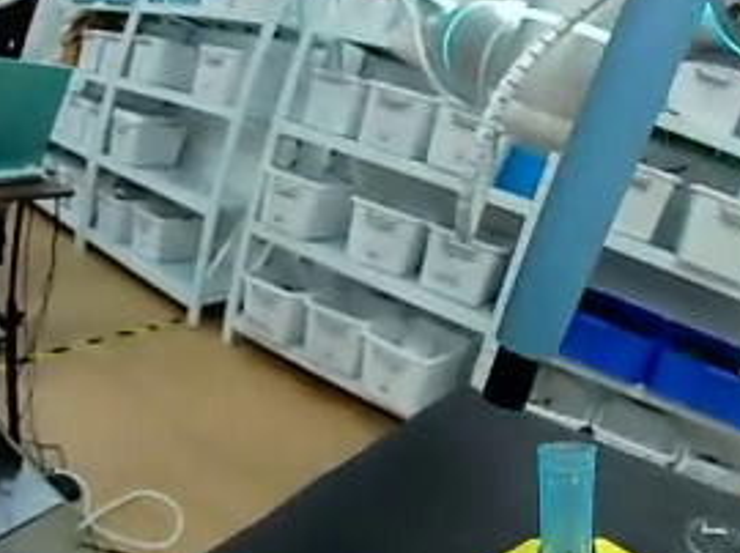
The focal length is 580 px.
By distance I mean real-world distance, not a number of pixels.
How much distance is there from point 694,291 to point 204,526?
6.326ft

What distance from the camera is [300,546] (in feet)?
1.218

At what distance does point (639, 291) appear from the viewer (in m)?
2.128

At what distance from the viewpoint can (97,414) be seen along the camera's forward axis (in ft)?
5.677

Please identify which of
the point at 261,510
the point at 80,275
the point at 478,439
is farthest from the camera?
the point at 80,275

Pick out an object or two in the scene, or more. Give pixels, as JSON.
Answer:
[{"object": "pipette shaft", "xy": [601, 138]}]

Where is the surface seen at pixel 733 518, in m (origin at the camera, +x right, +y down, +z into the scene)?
(0.380, 0.266, 0.496)

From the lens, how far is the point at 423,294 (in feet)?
6.717

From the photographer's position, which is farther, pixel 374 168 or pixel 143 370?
pixel 374 168

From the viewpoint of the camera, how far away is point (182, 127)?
3103 mm

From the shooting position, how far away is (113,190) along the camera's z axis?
313.7 cm

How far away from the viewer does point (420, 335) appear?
88.56 inches

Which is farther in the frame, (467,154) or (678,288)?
(678,288)

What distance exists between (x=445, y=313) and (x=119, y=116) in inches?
86.24

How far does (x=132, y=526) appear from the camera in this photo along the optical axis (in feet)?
4.286

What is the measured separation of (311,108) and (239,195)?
74.4 cm

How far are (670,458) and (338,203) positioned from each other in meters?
1.603

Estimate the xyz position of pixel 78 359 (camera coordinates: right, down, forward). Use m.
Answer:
(-1.159, 0.270, 2.023)
